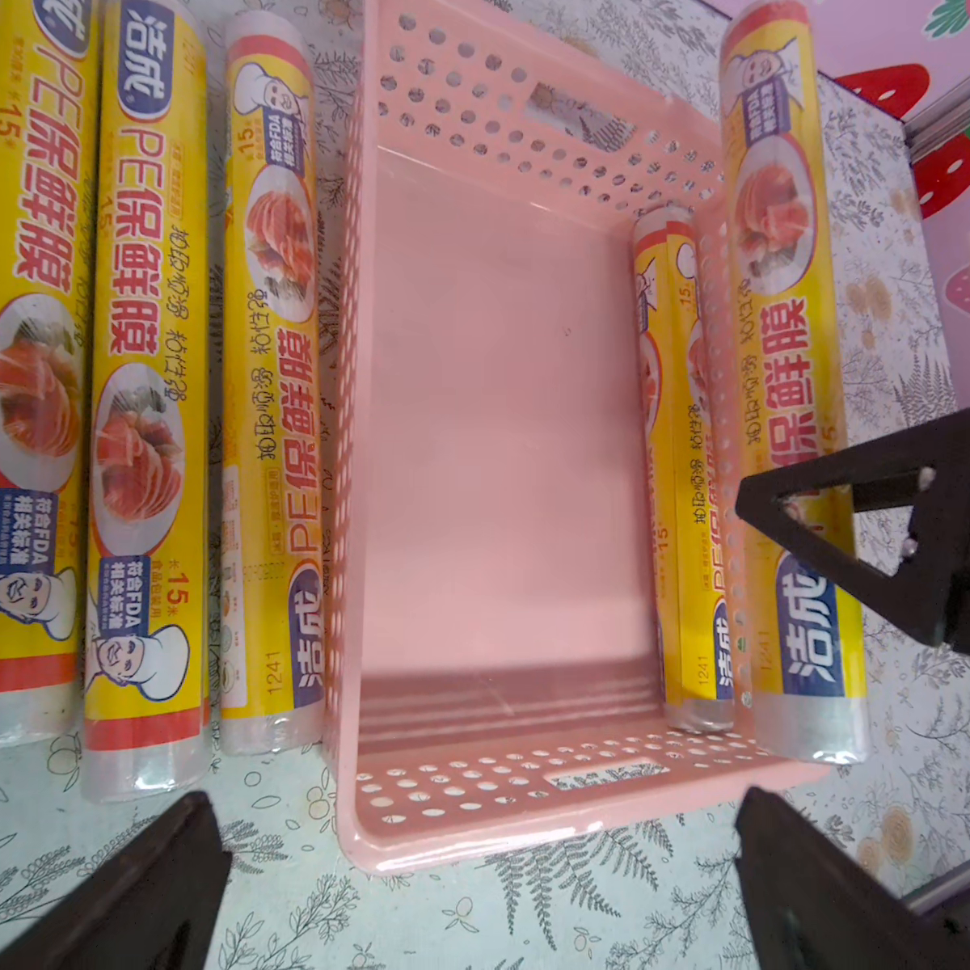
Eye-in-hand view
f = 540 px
- Going 200 millimetres along the direction the fingers point: short of the pink basket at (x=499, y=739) still? Answer yes or no.
- No.
- Compute the lateral displacement of the pink basket from the center of the fingertips.
- Right 5 millimetres.
